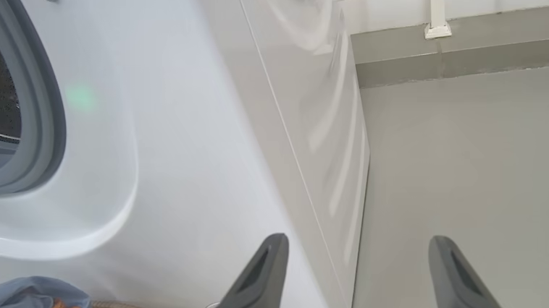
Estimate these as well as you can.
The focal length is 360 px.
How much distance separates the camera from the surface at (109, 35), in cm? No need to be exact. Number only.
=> 22
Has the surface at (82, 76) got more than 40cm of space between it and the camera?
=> No.
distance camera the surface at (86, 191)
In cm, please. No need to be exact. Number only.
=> 35
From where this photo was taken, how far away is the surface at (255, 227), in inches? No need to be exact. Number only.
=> 11
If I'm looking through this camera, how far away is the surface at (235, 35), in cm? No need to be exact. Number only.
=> 22
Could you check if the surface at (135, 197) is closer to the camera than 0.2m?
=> No.
